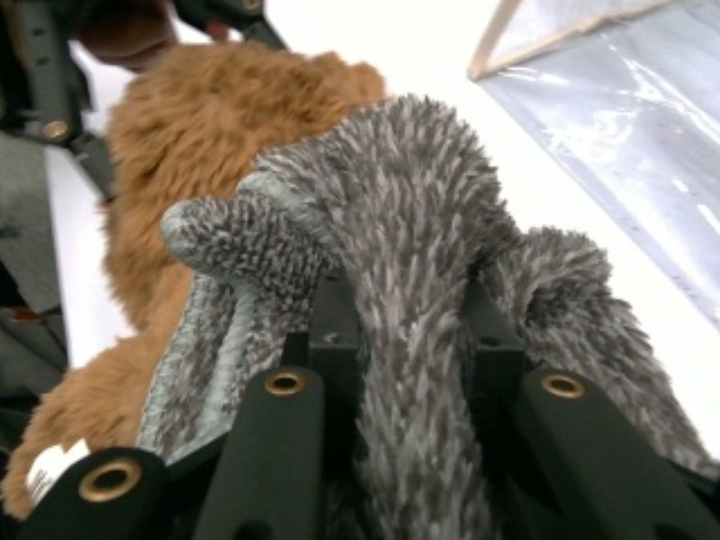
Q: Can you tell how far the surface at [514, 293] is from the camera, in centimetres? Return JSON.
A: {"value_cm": 10.0}
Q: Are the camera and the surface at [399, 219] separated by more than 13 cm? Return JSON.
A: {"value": false}
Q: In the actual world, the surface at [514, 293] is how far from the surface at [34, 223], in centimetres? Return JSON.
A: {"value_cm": 141.4}
